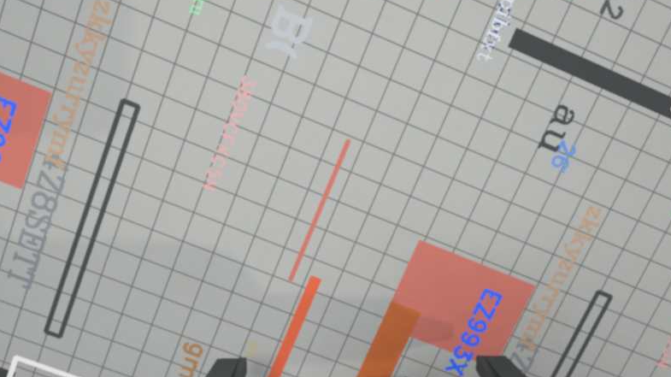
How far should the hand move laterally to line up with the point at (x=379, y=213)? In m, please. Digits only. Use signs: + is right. +0.006
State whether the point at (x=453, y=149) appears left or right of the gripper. right
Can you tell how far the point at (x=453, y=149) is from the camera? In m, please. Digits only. 0.136
